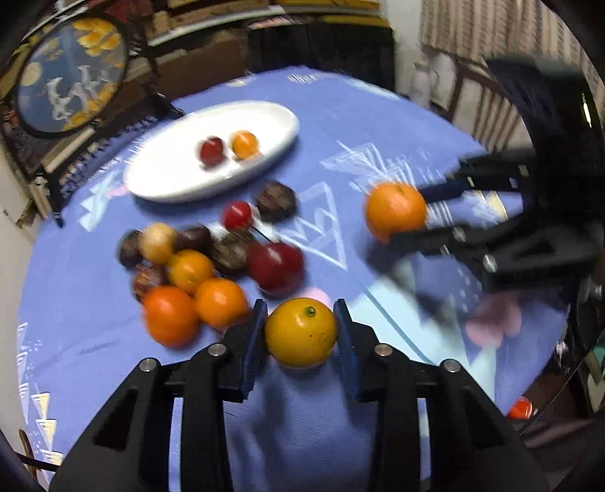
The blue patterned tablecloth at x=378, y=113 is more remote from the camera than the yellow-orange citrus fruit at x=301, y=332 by 0.246 m.
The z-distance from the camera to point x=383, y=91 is 0.402 m.
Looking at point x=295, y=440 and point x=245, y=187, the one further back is point x=245, y=187.
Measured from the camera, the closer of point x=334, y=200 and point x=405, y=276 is point x=405, y=276.
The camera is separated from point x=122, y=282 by 0.190 m.
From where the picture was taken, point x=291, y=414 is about 0.120 m away.
